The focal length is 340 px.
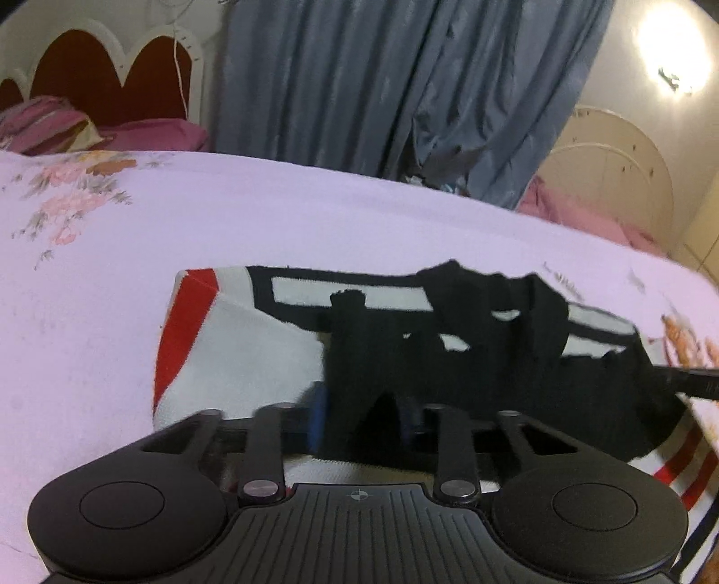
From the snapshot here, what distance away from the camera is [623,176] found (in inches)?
52.81

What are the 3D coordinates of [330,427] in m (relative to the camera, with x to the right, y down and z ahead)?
(-0.012, 0.048, 0.132)

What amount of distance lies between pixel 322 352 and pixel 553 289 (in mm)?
231

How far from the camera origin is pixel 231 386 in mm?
139

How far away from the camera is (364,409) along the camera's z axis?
0.14m

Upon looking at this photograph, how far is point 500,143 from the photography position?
1.18 m

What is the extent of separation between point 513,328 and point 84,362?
0.28m

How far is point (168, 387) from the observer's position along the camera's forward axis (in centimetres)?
13.4

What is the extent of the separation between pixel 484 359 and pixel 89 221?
0.33m

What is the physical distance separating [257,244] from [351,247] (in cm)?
7.3

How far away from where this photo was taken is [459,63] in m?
1.00

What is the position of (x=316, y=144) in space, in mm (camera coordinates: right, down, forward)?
(-180, -677, 1234)

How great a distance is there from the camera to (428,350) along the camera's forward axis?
189mm

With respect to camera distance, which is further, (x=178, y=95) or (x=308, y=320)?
(x=178, y=95)

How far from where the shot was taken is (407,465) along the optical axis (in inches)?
5.01

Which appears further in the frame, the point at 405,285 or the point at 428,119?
the point at 428,119

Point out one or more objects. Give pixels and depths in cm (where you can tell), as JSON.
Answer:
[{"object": "pale lilac bedsheet", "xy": [270, 216], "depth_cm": 26.8}, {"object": "dark bar", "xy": [692, 382]}, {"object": "black garment", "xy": [450, 373]}, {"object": "white towel-like cloth", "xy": [252, 355], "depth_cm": 15.6}]

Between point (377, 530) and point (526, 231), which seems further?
point (526, 231)
